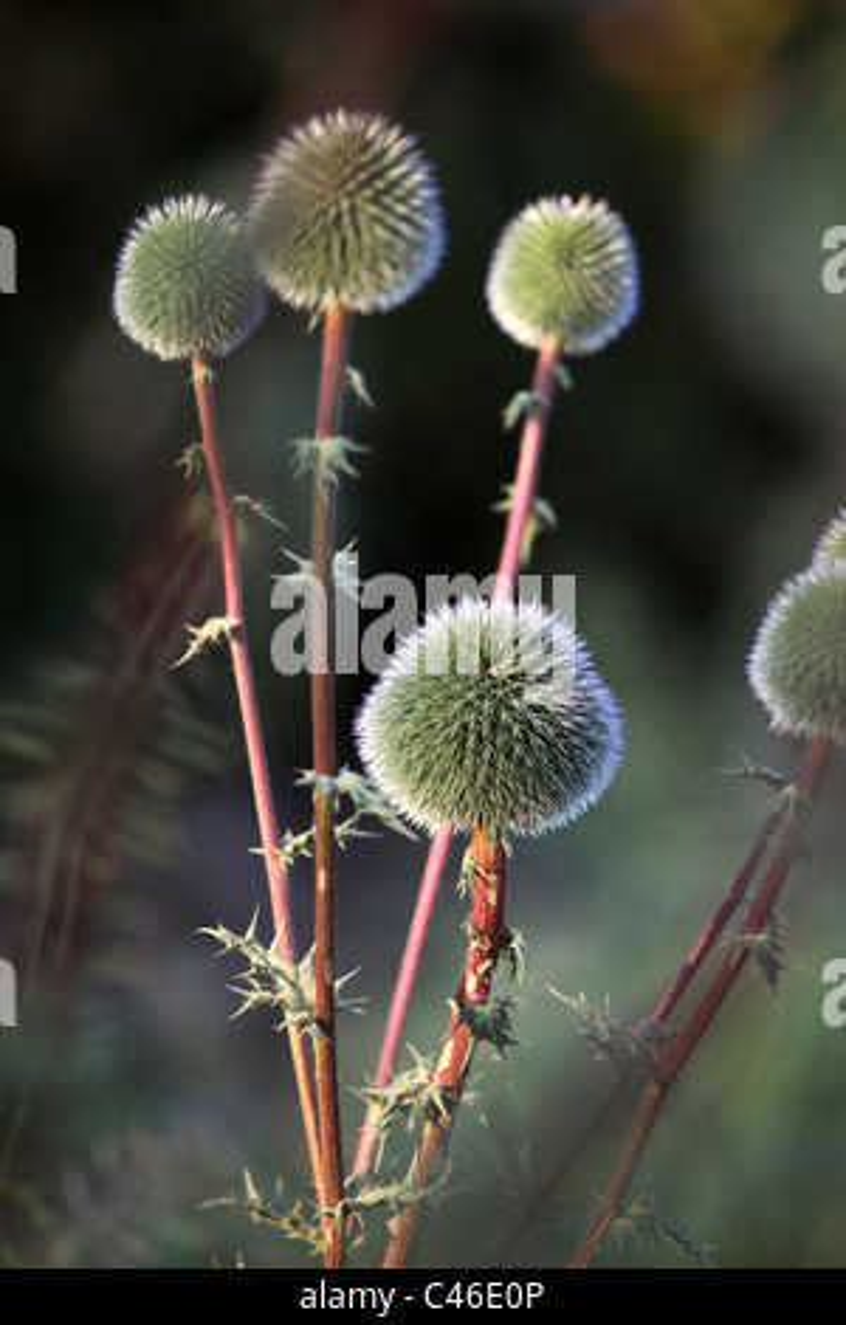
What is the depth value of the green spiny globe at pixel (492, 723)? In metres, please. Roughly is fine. Approximately 0.34 m
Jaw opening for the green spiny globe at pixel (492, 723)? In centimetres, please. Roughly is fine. Approximately 5 cm
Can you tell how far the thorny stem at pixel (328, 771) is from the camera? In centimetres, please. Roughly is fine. Approximately 33 cm
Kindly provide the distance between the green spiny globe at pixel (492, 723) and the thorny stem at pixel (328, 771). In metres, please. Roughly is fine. Approximately 0.03 m
